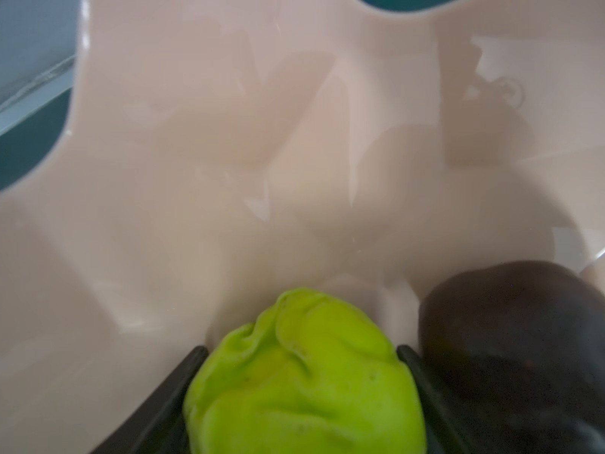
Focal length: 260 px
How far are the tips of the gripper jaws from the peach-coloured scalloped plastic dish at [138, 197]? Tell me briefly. Estimated at 7.8 cm.
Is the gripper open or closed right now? It's partly open, with its fingers on either side of the yellow-green object.
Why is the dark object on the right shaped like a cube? It isn't a cube; the dark brown object on the right is rounded.
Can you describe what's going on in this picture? A bright yellow-green, wrinkled, rounded object sits between dark gripper fingers at the bottom of the view. Beside it on the right is a dark brown, rounded object, and both are over a glossy, pale peach container with a wavy edge. Bits of a teal surface show beyond the container's rim.
